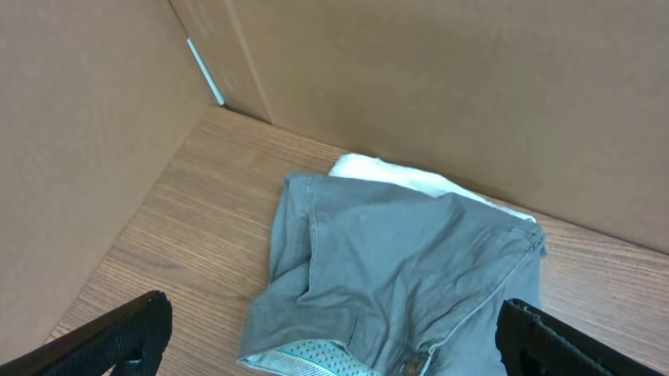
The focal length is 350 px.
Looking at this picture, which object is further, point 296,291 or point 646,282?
point 646,282

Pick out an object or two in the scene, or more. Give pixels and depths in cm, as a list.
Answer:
- cream garment (409, 177): 44.2 cm
- shorts (404, 274): 37.0 cm

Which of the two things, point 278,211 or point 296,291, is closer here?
point 296,291

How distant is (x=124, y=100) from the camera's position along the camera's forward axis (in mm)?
420

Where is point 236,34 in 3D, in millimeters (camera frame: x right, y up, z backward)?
(-112, 177, -397)

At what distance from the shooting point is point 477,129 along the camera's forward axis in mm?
382

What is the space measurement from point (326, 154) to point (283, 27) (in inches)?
8.37

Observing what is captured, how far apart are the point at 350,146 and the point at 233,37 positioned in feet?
0.714

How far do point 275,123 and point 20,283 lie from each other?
14.68 inches

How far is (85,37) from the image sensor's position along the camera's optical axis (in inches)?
13.85

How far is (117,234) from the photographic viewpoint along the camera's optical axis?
0.486m

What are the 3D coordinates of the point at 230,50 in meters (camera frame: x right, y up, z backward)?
(-0.134, 0.177, -0.443)

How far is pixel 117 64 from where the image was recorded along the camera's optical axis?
0.395 m

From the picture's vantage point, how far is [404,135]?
443 millimetres

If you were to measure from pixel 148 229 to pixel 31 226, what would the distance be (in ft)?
0.460

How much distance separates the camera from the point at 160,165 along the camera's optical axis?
1.710ft

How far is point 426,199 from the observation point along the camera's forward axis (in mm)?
383

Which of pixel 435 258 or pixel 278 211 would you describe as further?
pixel 278 211
